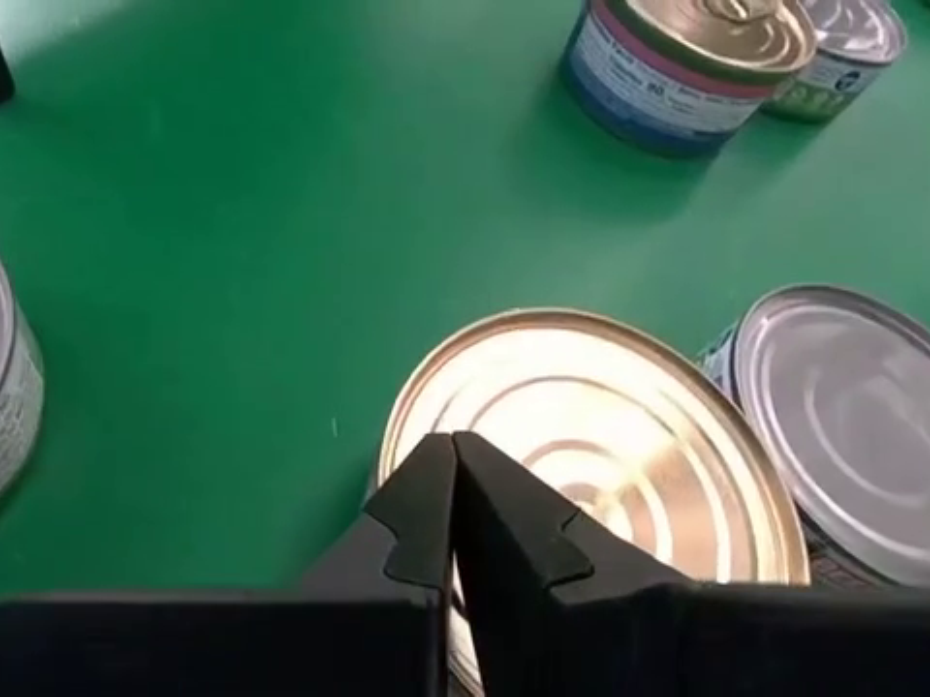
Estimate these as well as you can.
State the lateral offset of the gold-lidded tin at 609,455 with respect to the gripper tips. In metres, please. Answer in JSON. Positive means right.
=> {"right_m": 0.034}
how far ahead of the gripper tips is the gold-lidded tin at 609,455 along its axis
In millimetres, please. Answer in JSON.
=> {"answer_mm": 21}
